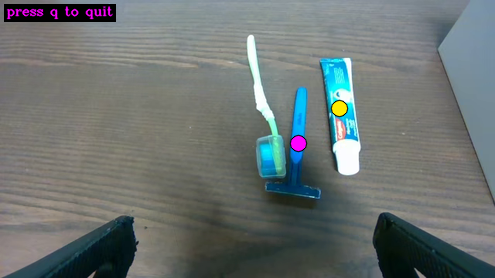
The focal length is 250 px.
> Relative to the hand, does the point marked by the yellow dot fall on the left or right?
right
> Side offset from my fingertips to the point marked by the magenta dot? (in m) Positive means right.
+0.043
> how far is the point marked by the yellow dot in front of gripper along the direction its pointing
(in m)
0.141
